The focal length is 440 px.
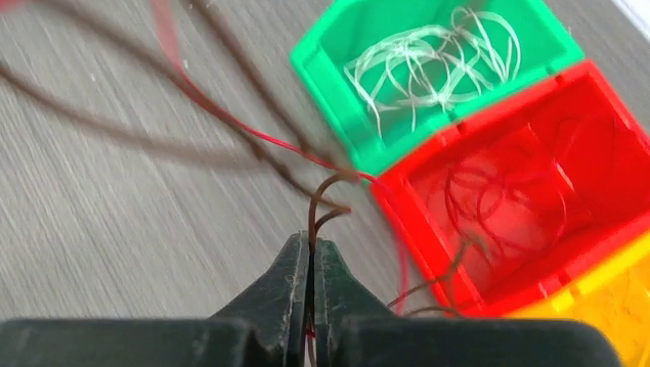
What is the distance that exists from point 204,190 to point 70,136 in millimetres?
111

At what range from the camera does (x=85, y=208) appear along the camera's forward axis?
0.32 metres

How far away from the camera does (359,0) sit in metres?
0.32

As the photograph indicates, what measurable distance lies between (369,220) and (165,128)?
0.576ft

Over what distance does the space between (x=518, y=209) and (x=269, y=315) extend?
0.33 m

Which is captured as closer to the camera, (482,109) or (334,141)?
(482,109)

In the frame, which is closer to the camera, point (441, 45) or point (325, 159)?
point (325, 159)

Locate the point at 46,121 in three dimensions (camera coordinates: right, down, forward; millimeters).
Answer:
(-214, -48, 336)

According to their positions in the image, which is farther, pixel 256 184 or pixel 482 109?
pixel 256 184

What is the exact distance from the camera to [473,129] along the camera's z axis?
0.29 m

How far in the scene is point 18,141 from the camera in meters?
0.33

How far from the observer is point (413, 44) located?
0.39 m

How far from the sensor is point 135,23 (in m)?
0.38

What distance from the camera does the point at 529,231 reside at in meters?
0.36

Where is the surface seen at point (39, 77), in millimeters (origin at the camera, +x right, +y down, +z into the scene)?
(-226, -84, 347)

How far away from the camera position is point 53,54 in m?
0.36

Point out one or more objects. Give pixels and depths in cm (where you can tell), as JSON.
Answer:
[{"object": "red bin", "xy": [417, 228], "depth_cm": 30.4}, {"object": "thin red strand", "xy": [276, 141]}, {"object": "green bin", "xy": [335, 94], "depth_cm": 33.1}, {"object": "orange bin", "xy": [620, 259], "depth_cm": 27.5}, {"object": "brown cable", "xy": [326, 199]}, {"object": "grey table", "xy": [38, 259], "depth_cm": 30.1}]

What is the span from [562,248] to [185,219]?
11.09 inches
